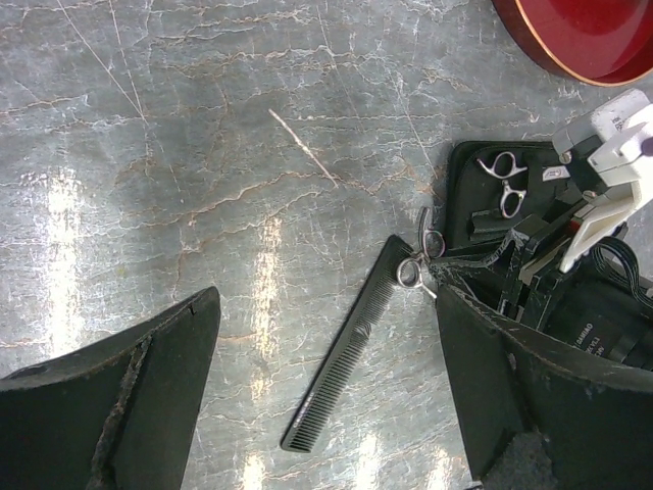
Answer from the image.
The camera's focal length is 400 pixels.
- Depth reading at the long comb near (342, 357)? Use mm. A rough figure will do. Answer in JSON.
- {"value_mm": 310}
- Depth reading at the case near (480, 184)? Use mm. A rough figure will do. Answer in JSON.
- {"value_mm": 330}
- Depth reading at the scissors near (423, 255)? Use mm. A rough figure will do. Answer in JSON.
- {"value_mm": 327}
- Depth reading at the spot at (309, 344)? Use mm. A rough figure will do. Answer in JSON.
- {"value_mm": 298}
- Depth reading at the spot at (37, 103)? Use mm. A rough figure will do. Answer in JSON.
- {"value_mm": 204}
